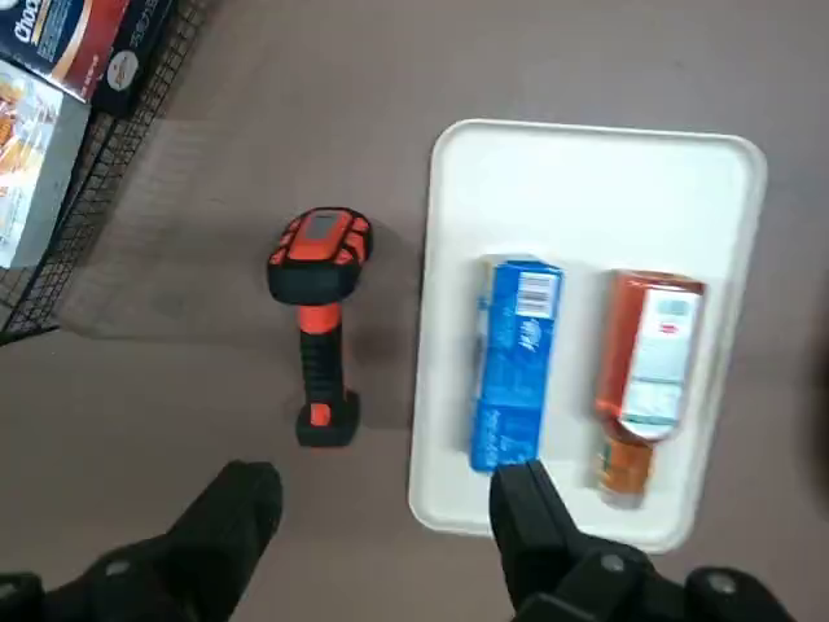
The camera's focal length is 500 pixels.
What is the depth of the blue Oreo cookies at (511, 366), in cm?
39.7
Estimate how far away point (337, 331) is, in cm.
39.0
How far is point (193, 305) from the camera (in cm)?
46.7
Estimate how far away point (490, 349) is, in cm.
39.5
